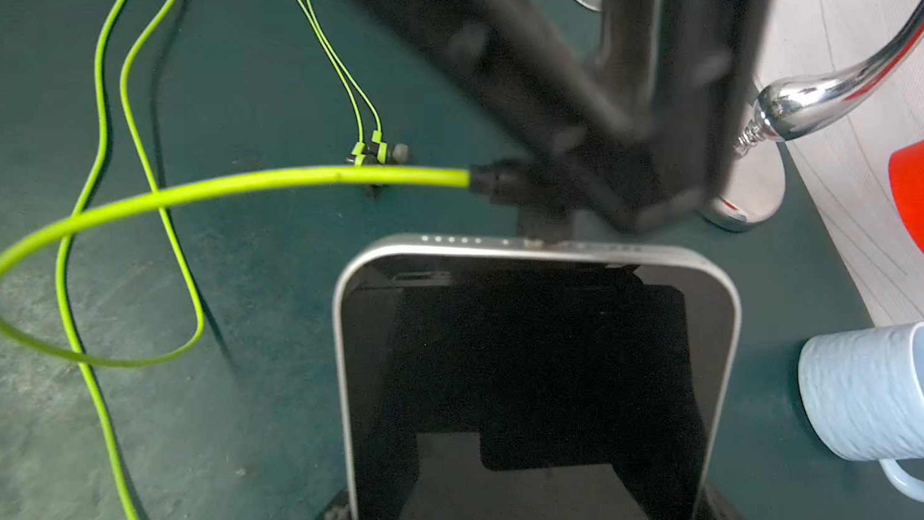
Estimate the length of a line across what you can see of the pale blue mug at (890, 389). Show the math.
Real span ≈ 13.5 cm
Edge pixels: (882, 328), (904, 494)
Span in pixels = √((904 - 882)² + (494 - 328)²) = 167 px
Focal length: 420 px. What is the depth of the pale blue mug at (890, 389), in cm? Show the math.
Depth = focal length × real span / span in pixels = 420 × 13.5 / 167 = 34.0 cm
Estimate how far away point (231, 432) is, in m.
0.203
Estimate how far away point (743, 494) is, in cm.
32.5
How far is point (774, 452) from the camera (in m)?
0.355
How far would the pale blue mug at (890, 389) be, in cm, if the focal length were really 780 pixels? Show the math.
Depth = focal length × real span / span in pixels = 780 × 13.5 / 167 = 63.1 cm
